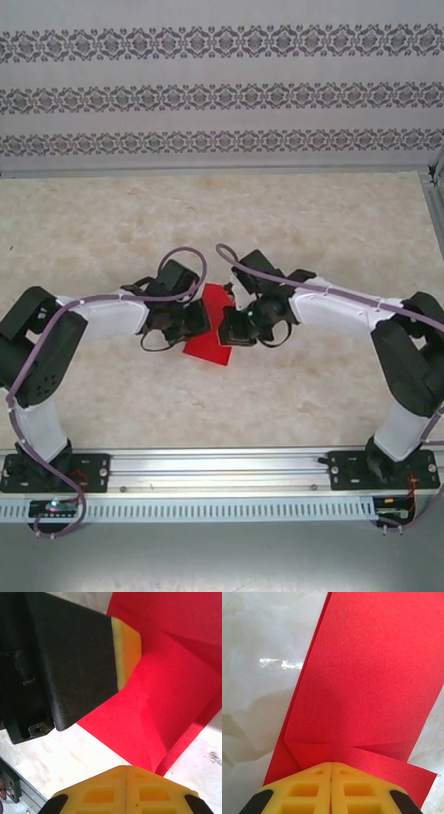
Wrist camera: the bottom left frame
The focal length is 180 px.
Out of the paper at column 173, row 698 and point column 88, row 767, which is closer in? the paper at column 173, row 698
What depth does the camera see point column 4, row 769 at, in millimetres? 329 mm
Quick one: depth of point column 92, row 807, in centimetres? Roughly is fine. 6 cm
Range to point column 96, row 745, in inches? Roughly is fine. 7 in
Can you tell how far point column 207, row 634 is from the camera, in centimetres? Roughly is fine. 9 cm
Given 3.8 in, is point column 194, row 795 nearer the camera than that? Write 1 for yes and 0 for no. 1
